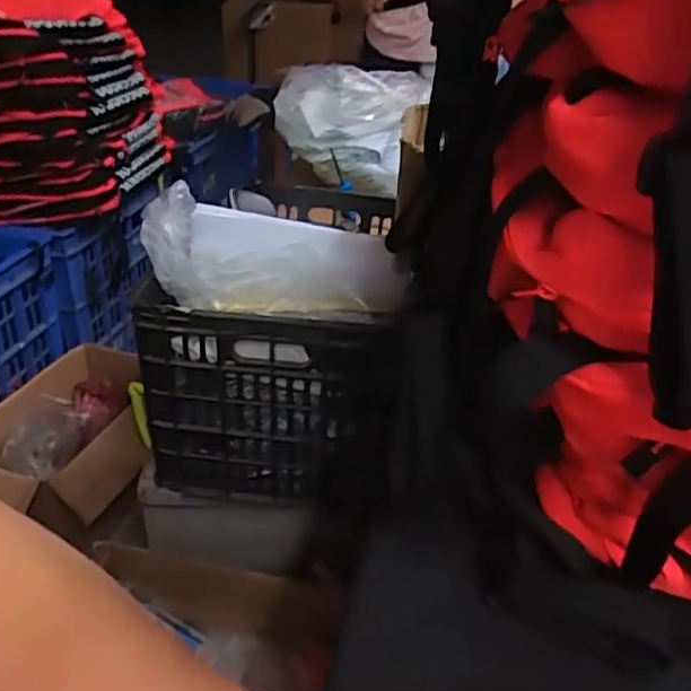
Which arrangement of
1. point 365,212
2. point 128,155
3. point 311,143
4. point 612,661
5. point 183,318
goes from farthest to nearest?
1. point 128,155
2. point 311,143
3. point 365,212
4. point 183,318
5. point 612,661

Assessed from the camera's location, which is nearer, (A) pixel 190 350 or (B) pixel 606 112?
(B) pixel 606 112

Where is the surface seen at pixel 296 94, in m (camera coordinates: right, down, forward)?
(-0.101, -0.516, 1.394)

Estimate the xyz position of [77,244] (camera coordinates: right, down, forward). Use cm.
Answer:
(-60.1, -22.6, 151.9)

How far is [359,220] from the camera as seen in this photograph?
1.149 metres

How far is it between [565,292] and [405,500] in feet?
0.587

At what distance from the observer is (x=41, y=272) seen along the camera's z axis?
1406 mm

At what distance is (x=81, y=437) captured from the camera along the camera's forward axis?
1354 mm

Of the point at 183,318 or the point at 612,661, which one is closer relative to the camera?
the point at 612,661

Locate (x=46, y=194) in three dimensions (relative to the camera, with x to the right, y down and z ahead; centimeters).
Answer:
(-63.0, -31.8, 142.8)

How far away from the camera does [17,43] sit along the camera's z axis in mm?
1279

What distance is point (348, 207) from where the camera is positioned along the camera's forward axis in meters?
1.140

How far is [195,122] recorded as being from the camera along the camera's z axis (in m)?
2.239

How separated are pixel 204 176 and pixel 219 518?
1573 mm

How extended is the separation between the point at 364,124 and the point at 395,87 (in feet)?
0.346

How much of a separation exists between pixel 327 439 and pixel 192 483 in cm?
20.0

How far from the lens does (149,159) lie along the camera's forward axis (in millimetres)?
1596

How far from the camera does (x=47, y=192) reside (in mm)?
1424

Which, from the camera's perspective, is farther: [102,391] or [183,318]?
[102,391]

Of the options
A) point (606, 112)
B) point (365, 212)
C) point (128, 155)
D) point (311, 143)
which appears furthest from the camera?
point (128, 155)

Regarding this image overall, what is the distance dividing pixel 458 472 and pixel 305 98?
1.148 meters

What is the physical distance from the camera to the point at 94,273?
164.1 centimetres

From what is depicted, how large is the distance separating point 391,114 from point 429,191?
939 mm
